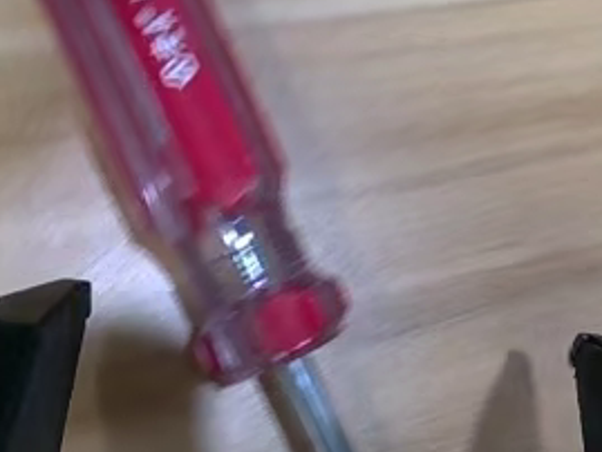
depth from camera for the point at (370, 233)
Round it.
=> About 14 centimeters
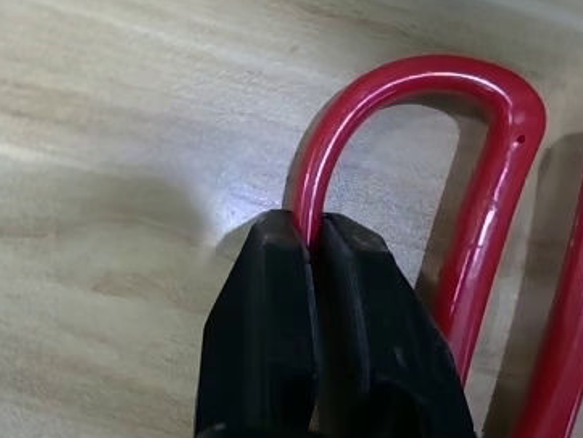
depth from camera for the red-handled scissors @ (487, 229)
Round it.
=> About 12 centimeters
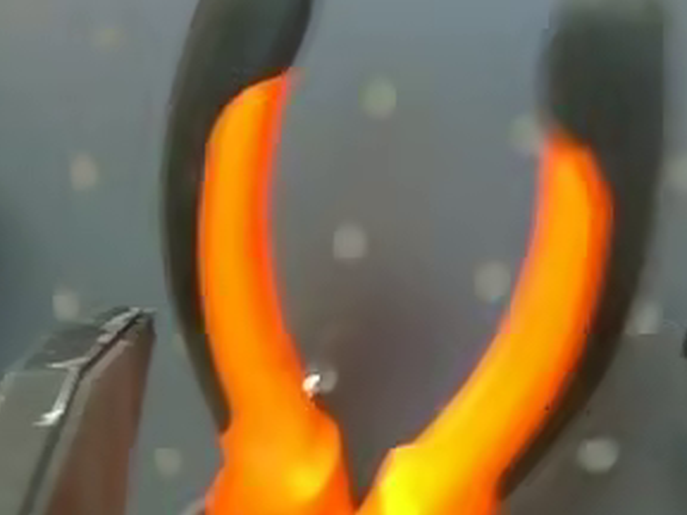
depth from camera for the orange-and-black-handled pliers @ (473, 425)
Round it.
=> About 13 centimeters
